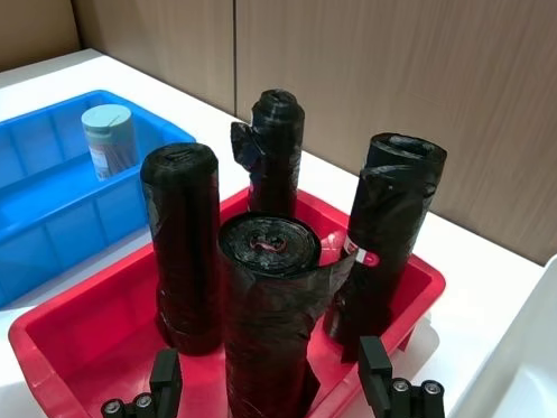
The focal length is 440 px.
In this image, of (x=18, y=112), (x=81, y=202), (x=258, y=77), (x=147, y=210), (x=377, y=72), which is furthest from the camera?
(x=18, y=112)

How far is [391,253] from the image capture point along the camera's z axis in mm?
290

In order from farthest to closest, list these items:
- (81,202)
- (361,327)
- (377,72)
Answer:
(377,72) → (81,202) → (361,327)

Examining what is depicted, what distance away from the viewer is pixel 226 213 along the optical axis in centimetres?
36.4

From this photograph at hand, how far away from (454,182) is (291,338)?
1.029 ft

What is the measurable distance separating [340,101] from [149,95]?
12.52 inches

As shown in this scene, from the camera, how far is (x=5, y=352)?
1.054 ft

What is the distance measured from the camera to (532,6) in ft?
1.14

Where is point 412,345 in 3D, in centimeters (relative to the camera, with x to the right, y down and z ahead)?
(10.7, 10.9, 35.3)

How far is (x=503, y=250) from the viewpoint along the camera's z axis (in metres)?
0.45

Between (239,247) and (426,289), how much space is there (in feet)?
0.55

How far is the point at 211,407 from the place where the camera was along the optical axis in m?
0.30

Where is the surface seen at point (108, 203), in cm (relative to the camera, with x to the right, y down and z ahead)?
(-15.2, -0.5, 38.8)

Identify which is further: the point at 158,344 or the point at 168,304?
the point at 158,344

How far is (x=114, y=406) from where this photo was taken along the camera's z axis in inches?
5.31

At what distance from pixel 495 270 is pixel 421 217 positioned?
0.20 m

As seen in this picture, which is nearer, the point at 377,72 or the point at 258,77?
the point at 377,72

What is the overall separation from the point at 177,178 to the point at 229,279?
70 millimetres

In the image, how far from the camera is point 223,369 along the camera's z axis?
1.056 feet

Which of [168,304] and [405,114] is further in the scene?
[405,114]

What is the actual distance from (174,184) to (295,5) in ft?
1.09

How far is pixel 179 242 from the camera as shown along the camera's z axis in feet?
0.85

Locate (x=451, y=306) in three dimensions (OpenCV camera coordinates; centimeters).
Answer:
(15.0, 8.5, 38.8)
